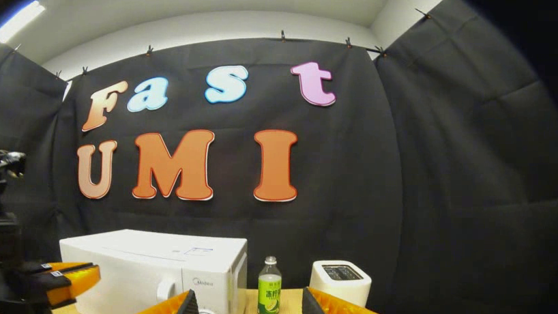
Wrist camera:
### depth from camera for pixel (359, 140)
83.7 centimetres.

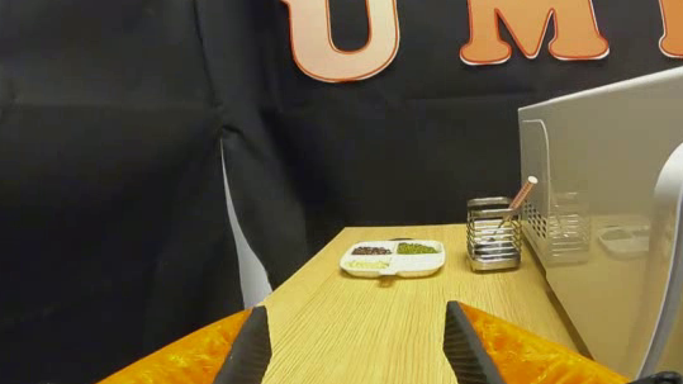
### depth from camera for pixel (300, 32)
91.3 centimetres.

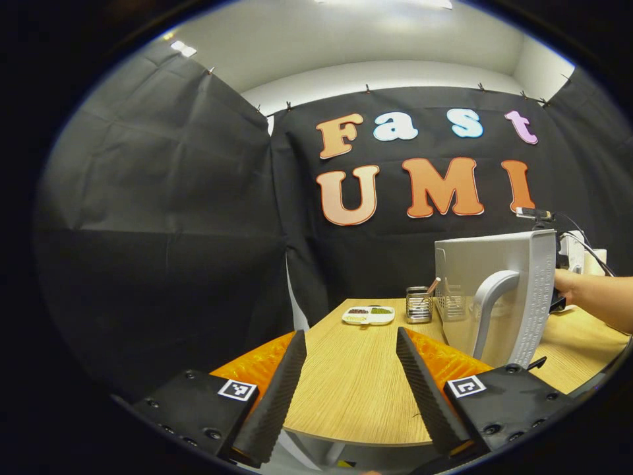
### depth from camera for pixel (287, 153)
114.7 centimetres.

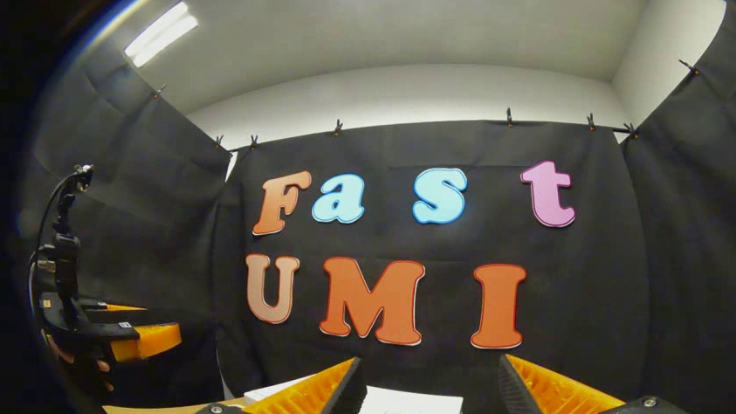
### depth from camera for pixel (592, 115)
85.8 centimetres.

